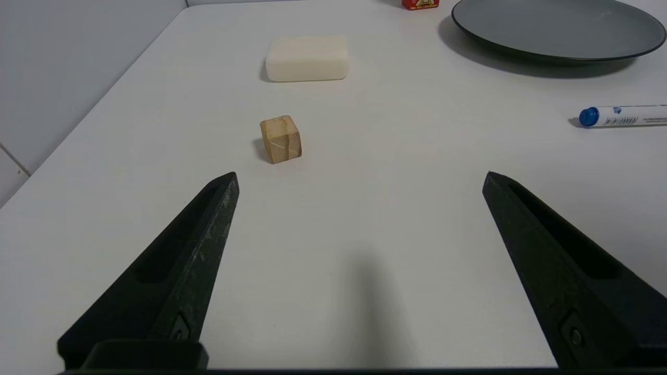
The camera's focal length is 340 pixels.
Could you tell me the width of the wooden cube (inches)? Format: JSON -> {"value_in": 1.1}
